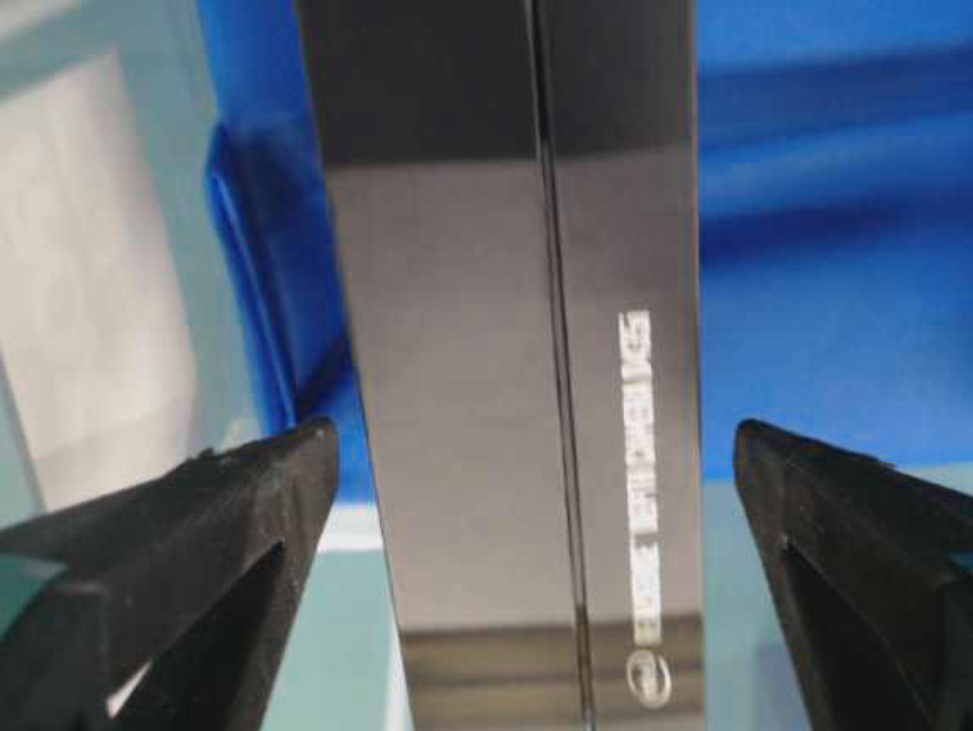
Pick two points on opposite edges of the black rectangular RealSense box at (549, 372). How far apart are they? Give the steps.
Physical size ≈ 5.1 cm
Endpoints: (359, 375), (698, 370)
Apparent size = √((698 - 359)² + (375 - 370)²) = 339 px
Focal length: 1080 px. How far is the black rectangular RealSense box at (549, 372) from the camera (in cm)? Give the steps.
Distance = focal length · physical size / apparent size = 1080 · 5.1 / 339 = 16.2 cm
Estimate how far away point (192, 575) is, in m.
0.112
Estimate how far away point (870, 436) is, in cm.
27.3
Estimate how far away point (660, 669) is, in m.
0.189
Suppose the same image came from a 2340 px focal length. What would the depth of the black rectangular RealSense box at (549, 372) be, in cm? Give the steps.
Distance = focal length · physical size / apparent size = 2340 · 5.1 / 339 = 35.2 cm
